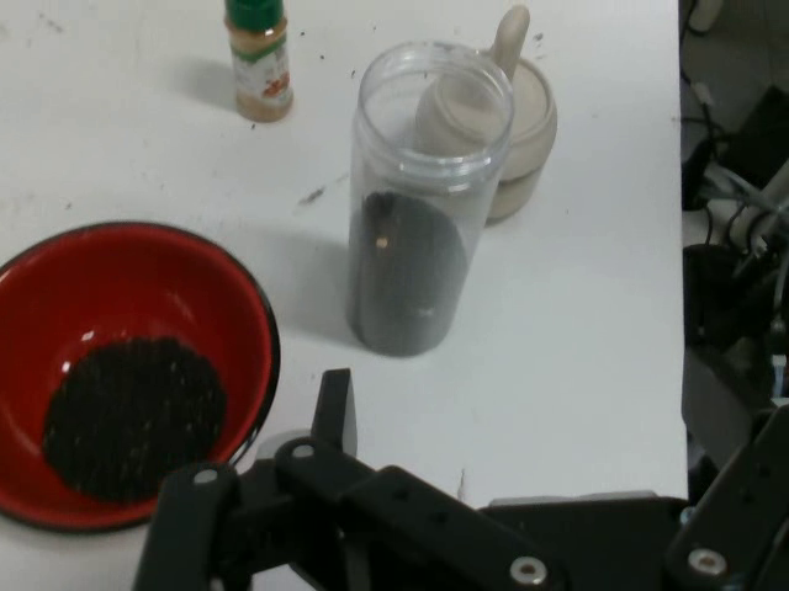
<question>how wide would u say the jar is
Round it.</question>
<answer>6 centimeters</answer>
<question>In three-dimensional space, how far apart are the bowl near (130,369) and the jar near (423,203)? Round it.</question>
<answer>20 centimeters</answer>
